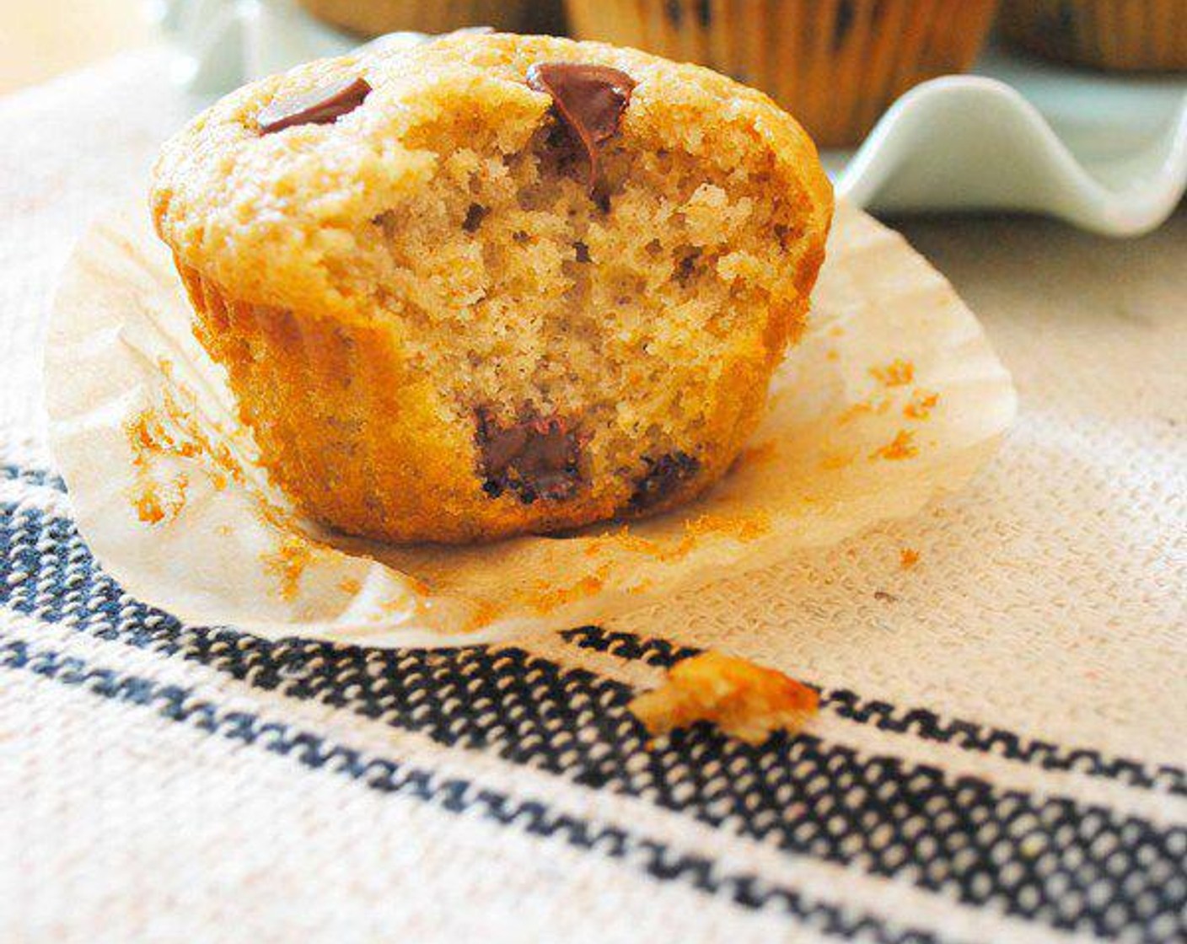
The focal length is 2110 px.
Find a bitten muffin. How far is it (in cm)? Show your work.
Location: (494, 276)
Opposite edges: (185, 281), (812, 276)
Size in the image = √((812 - 185)² + (281 - 276)²) = 627 px
Actual size ≈ 6.8 cm
Distance from the camera = focal length · actual size / size in the image = 2110 · 6.8 / 627 = 22.9 cm
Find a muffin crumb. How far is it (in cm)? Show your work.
Location: (727, 699)
Opposite edges: (631, 699), (819, 699)
Size in the image = 819 - 631 = 188 px
Actual size ≈ 1.8 cm
Distance from the camera = focal length · actual size / size in the image = 2110 · 1.8 / 188 = 20.2 cm
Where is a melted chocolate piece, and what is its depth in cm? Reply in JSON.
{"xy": [585, 101], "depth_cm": 22.2}
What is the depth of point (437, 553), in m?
0.233
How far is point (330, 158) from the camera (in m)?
0.211
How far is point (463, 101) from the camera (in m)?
0.218
